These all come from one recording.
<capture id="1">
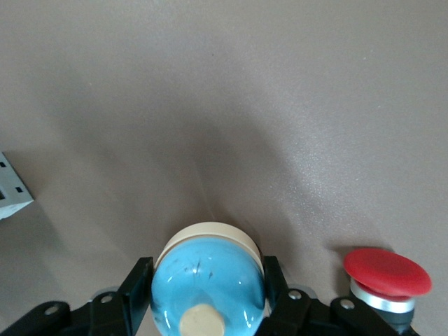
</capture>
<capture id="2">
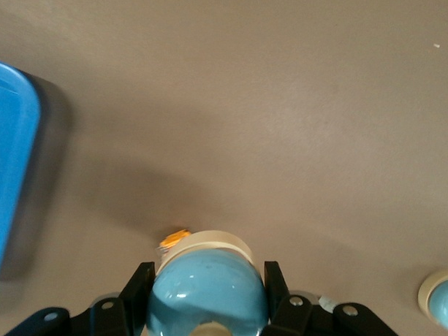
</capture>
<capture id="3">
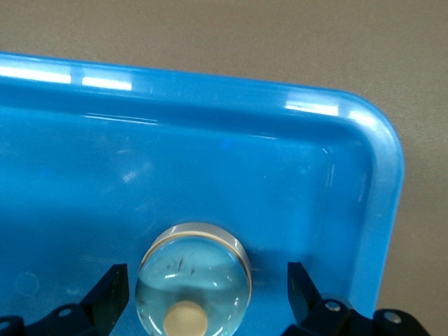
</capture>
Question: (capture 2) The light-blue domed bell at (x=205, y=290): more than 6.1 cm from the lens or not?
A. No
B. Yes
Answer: B

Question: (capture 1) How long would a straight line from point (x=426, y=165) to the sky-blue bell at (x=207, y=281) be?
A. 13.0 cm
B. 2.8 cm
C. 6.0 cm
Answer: A

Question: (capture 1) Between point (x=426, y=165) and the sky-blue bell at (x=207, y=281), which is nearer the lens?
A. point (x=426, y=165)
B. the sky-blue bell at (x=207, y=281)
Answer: B

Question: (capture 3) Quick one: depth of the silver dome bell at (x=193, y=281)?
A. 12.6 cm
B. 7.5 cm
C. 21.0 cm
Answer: A

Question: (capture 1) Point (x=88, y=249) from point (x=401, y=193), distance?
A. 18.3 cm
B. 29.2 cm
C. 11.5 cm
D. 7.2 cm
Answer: A

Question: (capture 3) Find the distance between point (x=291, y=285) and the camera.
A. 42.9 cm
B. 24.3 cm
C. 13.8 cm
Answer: C

